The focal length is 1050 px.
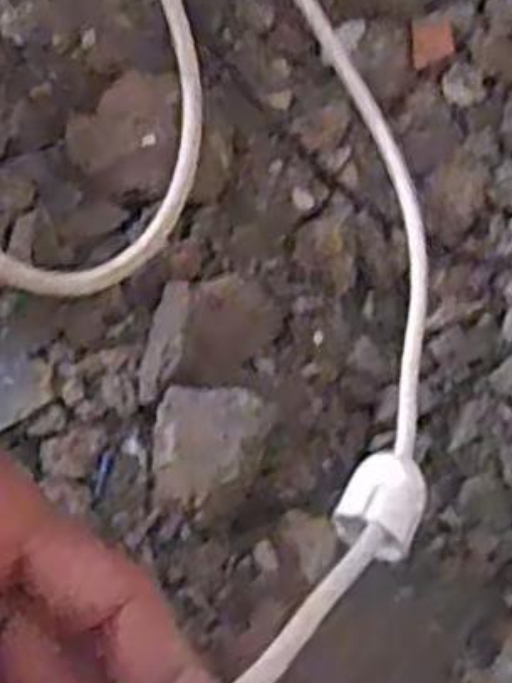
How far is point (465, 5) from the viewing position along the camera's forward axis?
2.114ft

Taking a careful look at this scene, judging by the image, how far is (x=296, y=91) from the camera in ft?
2.055

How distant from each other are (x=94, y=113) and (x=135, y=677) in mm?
393

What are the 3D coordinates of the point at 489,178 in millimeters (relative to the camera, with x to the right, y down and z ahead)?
(141, -98, 630)

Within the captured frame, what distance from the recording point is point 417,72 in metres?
0.634

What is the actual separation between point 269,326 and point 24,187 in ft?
0.505

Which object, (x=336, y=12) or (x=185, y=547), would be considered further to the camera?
(x=336, y=12)

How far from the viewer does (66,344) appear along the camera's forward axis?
1.871 feet

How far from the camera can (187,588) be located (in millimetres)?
537

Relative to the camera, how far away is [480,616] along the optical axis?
1.841 ft

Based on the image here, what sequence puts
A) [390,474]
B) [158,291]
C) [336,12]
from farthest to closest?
[336,12] > [158,291] > [390,474]

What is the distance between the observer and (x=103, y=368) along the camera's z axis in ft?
1.867

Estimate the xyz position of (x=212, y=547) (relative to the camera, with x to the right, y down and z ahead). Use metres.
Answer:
(-0.022, 0.100, 0.541)

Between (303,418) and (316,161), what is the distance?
5.89 inches

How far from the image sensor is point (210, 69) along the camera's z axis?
619 millimetres

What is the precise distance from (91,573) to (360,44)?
0.465 m

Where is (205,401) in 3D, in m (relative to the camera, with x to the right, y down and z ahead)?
(-0.025, 0.029, 0.540)

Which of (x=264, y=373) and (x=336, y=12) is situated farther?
(x=336, y=12)

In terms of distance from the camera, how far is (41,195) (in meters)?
0.586

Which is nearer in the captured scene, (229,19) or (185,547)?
(185,547)

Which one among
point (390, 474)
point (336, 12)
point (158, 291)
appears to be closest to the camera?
point (390, 474)

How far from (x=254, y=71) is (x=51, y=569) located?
0.437 metres

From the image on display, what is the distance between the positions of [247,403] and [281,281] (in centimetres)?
8.4
